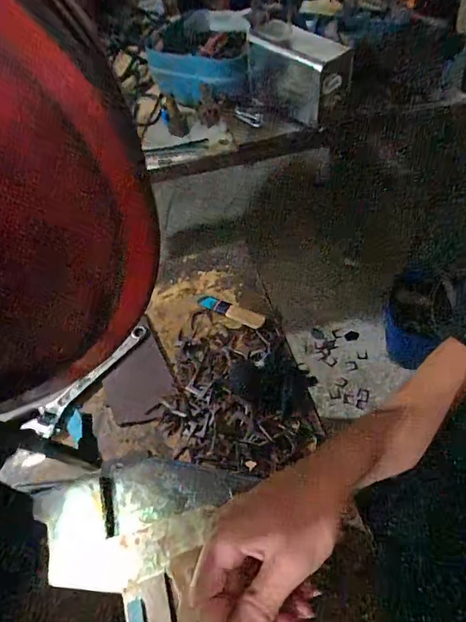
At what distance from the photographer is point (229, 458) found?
56.0 cm

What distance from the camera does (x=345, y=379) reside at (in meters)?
1.46

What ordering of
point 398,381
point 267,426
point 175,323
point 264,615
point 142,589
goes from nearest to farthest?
point 264,615 < point 142,589 < point 267,426 < point 175,323 < point 398,381

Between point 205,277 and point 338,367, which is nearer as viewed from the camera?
point 205,277

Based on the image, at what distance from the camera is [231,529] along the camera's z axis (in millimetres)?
278

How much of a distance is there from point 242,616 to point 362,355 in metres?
1.31

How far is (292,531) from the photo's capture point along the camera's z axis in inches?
10.88

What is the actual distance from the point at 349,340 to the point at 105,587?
50.03 inches

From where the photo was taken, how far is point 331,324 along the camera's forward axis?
5.144ft

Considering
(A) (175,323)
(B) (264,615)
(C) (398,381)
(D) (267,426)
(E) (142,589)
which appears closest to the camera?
(B) (264,615)

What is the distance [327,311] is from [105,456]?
1096 millimetres

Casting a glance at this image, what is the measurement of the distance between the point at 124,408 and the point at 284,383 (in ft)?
0.77

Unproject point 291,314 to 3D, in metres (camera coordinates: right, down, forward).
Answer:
(0.211, 0.011, 1.532)

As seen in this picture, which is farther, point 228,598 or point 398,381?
point 398,381

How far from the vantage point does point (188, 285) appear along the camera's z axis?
74.6cm

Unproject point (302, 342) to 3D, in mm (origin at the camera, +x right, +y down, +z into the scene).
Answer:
(254, 116, 1547)

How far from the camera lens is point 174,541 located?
41.4 cm

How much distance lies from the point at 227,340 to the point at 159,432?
0.17 m

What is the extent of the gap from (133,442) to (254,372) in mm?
195

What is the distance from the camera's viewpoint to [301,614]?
0.935 feet

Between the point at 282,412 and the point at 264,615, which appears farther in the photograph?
the point at 282,412

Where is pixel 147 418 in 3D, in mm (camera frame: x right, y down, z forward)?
(-122, 154, 608)

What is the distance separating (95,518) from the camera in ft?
1.51
